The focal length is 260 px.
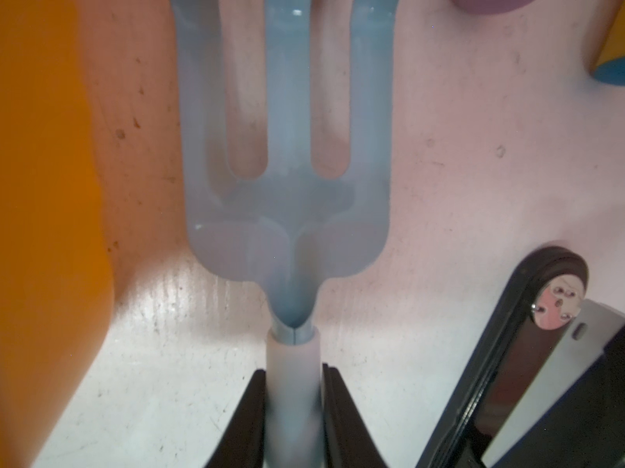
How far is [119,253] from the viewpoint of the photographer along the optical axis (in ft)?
0.305

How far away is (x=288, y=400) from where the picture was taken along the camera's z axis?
7.3cm

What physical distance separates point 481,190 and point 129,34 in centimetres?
14.4

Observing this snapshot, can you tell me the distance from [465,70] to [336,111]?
54 mm

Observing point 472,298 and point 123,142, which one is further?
point 472,298

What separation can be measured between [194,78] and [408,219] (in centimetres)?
9.4

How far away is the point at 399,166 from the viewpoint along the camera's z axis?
0.109m

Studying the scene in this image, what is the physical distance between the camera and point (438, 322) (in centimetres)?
13.7

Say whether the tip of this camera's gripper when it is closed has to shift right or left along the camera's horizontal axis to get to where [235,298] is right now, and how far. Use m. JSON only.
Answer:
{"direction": "left", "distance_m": 0.028}

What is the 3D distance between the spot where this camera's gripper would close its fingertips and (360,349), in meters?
0.045

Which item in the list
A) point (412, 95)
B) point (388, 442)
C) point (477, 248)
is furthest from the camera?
point (388, 442)

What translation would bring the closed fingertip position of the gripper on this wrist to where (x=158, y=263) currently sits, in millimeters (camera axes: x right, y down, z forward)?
(-55, -40, 2)

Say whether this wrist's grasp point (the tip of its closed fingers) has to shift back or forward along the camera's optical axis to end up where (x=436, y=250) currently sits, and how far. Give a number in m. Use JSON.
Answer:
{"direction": "forward", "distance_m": 0.030}

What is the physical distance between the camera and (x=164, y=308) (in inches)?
4.04

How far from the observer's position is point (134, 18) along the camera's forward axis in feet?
0.251

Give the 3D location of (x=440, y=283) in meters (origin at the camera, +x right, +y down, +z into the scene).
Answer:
(0.062, 0.022, 0.131)

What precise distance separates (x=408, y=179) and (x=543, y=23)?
74 mm

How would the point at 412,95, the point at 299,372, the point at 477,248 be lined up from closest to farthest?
the point at 299,372 → the point at 412,95 → the point at 477,248

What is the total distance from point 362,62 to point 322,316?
9.4 cm

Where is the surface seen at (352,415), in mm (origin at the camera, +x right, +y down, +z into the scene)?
(10, 45, 70)

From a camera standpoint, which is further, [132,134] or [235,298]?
[235,298]

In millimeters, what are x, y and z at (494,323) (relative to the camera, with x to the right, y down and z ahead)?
(93, 43, 140)

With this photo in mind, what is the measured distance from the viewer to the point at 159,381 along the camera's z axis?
0.111m

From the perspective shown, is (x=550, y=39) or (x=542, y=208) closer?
(x=550, y=39)

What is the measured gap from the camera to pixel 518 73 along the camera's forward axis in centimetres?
11.0

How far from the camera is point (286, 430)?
0.073 meters
